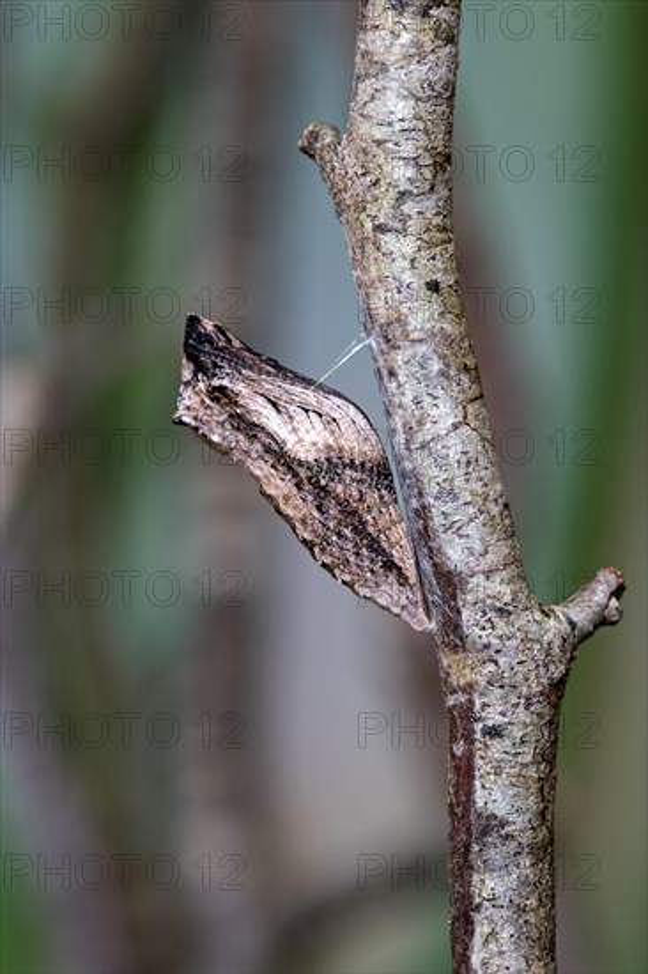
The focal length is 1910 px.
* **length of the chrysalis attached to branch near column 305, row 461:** 3 centimeters.
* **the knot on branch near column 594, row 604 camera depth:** 15 centimeters.
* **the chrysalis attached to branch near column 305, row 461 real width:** 1 centimeter.
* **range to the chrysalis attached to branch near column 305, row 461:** 15 centimeters.
